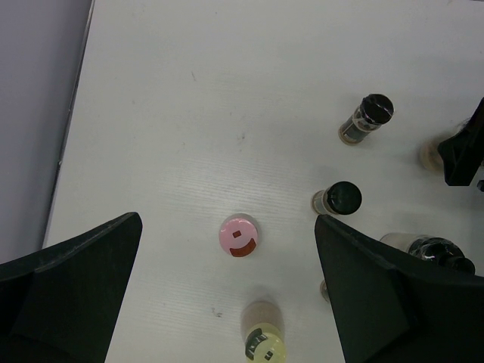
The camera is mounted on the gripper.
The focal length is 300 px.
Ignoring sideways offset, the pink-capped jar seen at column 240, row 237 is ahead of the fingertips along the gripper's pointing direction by 9.3 cm.
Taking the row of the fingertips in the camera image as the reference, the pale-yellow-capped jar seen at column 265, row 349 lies below it.
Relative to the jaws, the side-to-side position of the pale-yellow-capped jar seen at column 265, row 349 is 3.5 cm to the right.
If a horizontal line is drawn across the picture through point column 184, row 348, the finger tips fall above it.
